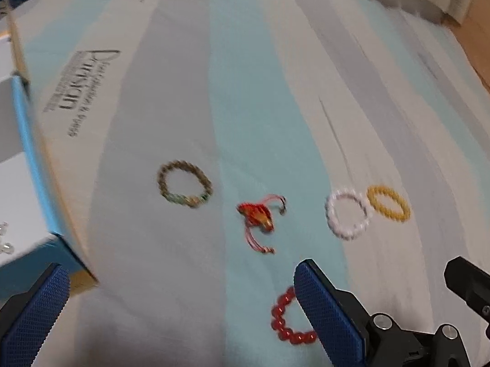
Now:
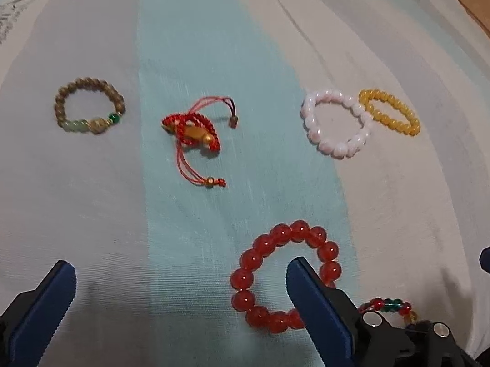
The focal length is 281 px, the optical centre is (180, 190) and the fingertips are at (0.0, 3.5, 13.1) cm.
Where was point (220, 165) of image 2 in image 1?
[272, 239]
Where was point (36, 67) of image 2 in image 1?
[134, 137]
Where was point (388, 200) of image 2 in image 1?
[376, 269]
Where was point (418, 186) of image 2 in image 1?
[400, 259]
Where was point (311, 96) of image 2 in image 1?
[333, 193]
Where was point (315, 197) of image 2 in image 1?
[328, 265]
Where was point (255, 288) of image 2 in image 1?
[286, 317]
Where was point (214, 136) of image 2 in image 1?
[270, 220]
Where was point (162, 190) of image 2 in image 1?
[236, 253]
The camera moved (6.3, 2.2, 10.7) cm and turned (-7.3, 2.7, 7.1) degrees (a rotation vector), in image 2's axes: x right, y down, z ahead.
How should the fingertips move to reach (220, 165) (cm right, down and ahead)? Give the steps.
In image 1: (272, 239)
Lens distortion: too large to triangulate
Estimated depth ≈ 19.5 cm
Right of the camera = (x - centre x) · depth / focal length = (220 - 180) · 19.5 / 281 = 2.8 cm
Down from the camera = (y - centre y) · depth / focal length = (165 - 190) · 19.5 / 281 = -1.7 cm
From the fingertips = (right, down, depth) - fingertips = (2.8, -1.7, 19.5) - (0.0, 3.5, 13.1) = (2.8, -5.2, 6.4) cm
Is that point where the fingertips would close? no
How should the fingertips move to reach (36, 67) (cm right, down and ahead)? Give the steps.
In image 1: (134, 137)
Lens distortion: too large to triangulate
Estimated depth ≈ 24.9 cm
Right of the camera ≈ -15.4 cm
Down from the camera ≈ -13.1 cm
From the fingertips = (right, down, depth) - fingertips = (-15.4, -13.1, 24.9) - (0.0, 3.5, 13.1) = (-15.4, -16.6, 11.8) cm
Is that point where the fingertips would close? no
